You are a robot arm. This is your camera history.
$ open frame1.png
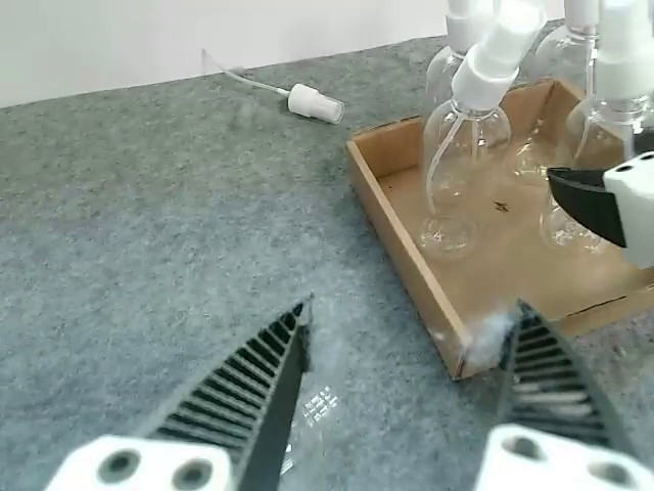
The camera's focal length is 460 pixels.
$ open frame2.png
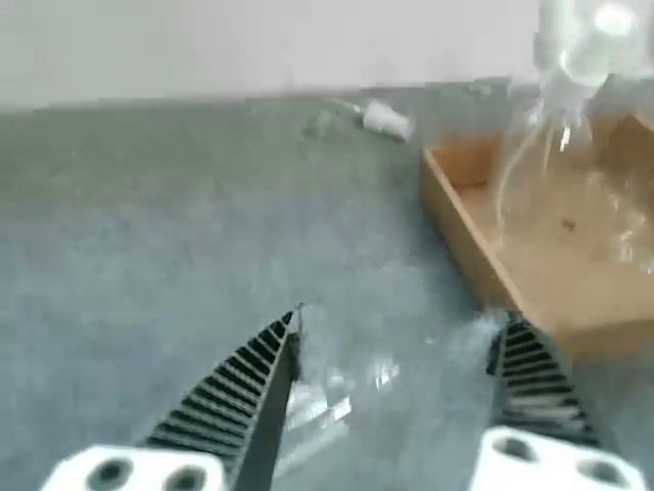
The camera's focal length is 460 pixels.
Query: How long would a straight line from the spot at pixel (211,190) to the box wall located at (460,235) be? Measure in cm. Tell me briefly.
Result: About 19 centimeters, straight-line.
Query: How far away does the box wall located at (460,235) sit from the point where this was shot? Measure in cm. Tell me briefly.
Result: Around 27 centimeters.
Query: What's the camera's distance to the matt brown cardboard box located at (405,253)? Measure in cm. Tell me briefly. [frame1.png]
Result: Its depth is about 24 centimeters.
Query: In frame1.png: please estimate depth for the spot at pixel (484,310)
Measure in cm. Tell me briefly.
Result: It's roughly 26 centimeters from the lens.
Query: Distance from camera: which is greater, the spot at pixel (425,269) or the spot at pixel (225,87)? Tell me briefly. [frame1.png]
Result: The spot at pixel (225,87) is deeper.
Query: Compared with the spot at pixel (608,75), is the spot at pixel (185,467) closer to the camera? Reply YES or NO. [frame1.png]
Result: YES.
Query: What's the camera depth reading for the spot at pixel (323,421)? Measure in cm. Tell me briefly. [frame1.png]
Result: Close to 23 centimeters.
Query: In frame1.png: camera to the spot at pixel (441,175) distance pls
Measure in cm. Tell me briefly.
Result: Roughly 24 centimeters.
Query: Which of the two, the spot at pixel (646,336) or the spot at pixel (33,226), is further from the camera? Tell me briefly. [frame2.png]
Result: Farther: the spot at pixel (33,226)
